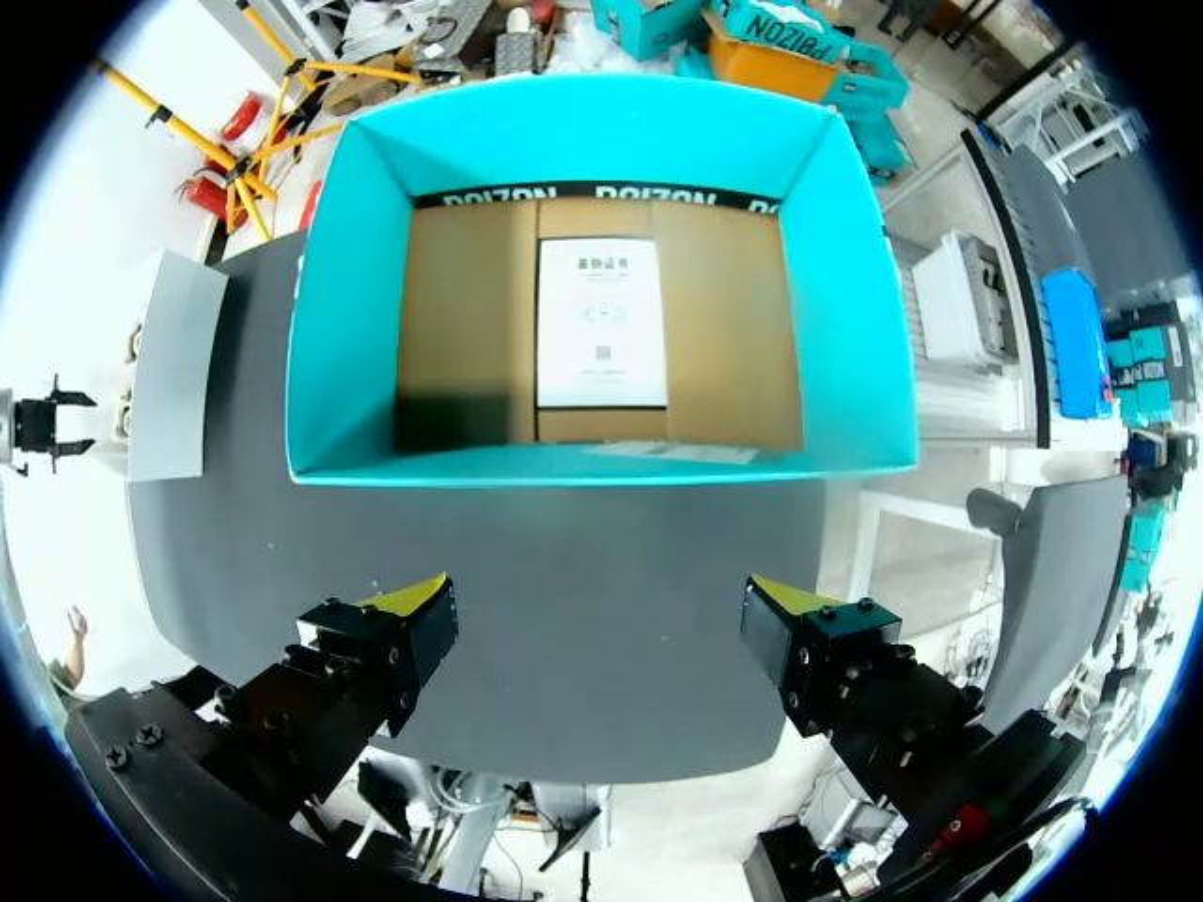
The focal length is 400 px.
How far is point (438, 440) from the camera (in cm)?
34.6
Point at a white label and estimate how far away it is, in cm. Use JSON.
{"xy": [602, 320], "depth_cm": 34.9}
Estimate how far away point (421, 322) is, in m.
0.344
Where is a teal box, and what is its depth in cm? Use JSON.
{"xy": [339, 282], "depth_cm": 23.5}
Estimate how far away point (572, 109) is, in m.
0.223
